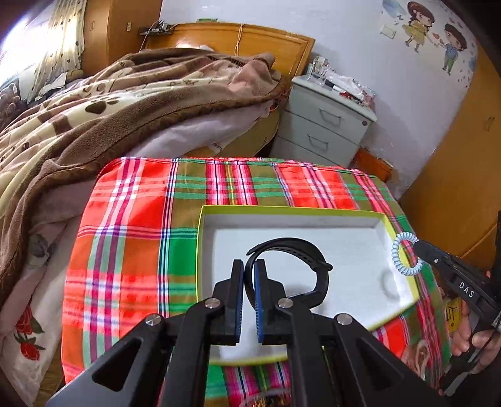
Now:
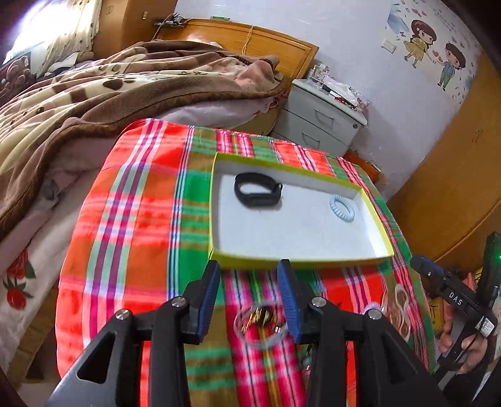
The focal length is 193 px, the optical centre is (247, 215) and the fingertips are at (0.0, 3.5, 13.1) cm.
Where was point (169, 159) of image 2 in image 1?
[149, 217]
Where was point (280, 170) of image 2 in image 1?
[288, 214]
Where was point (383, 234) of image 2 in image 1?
[409, 273]
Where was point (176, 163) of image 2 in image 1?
[157, 221]
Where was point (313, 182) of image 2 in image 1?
[329, 219]
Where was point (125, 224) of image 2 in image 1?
[109, 311]
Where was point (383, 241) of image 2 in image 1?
[408, 283]
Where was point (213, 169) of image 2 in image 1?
[199, 227]
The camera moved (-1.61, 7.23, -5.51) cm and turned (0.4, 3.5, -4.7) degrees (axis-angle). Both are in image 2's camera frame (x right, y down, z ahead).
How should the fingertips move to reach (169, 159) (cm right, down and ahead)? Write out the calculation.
In image 1: (149, 217)
Lens distortion: too large to triangulate
Depth ≈ 25.2 cm
Right of the camera ≈ -11.1 cm
Down from the camera ≈ -7.9 cm
Offset = (right, down, depth) - fingertips = (-11.1, -7.9, 25.2) - (0.0, 3.5, 13.1) = (-11.1, -11.4, 12.1) cm
If I closed now, would that point be between the fingertips? no
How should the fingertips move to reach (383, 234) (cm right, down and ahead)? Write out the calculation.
In image 1: (409, 273)
Lens distortion: too large to triangulate
Depth ≈ 26.5 cm
Right of the camera ≈ 22.9 cm
Down from the camera ≈ 3.2 cm
Offset = (right, down, depth) - fingertips = (22.9, 3.2, 26.5) - (0.0, 3.5, 13.1) = (22.9, -0.3, 13.4) cm
If I closed now, would that point be between the fingertips? no
